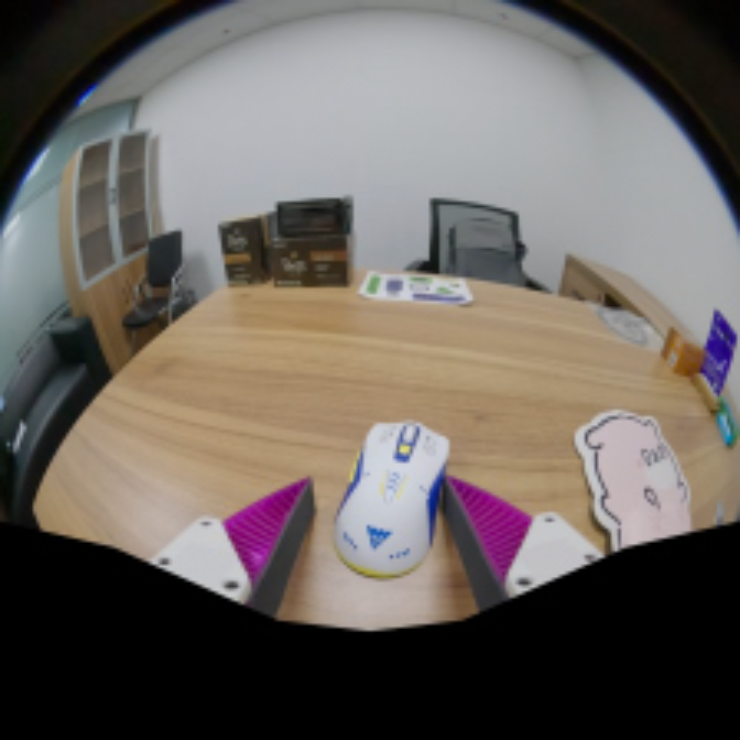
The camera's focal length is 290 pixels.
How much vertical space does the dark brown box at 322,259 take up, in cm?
9.1 cm
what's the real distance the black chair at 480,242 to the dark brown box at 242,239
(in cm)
94.3 cm
